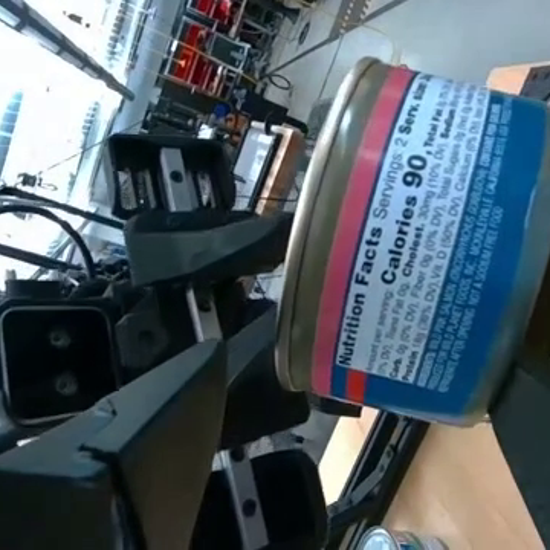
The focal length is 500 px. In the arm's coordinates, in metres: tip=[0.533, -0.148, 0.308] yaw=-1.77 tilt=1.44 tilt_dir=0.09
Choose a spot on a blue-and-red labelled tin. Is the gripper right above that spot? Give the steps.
Blue-and-red labelled tin: pixel (439, 243)
Going straight down, the gripper lands at: (356, 359)
Gap right in the image ≈ 0.033 m
Gap up in the image ≈ 0.000 m
Image right, in the arm's axes = (cos(yaw), sin(yaw)) = (cos(-1.77), sin(-1.77)) = (-0.198, -0.980)
Image up, in the arm's axes = (-sin(yaw), cos(yaw)) = (0.980, -0.198)
Move = gap right × image right + gap up × image up = 0.033 × (-0.198, -0.980) + 0.000 × (0.980, -0.198) = (-0.007, -0.032) m
Goal = tip + move = (0.533, -0.148) + (-0.007, -0.032) = (0.526, -0.180) m
Length of the move = √((-0.007)² + (-0.032)²) = 0.033 m
Lined up (within 0.02 m)? 0.033 ≥ 0.02, so no
